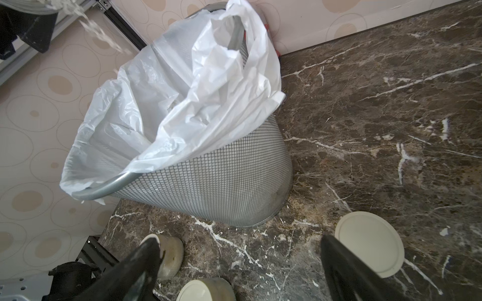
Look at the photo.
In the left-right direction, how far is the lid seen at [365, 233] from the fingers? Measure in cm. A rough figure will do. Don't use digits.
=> Eighteen centimetres right
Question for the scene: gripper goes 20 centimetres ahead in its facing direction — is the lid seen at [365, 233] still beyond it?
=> Nope
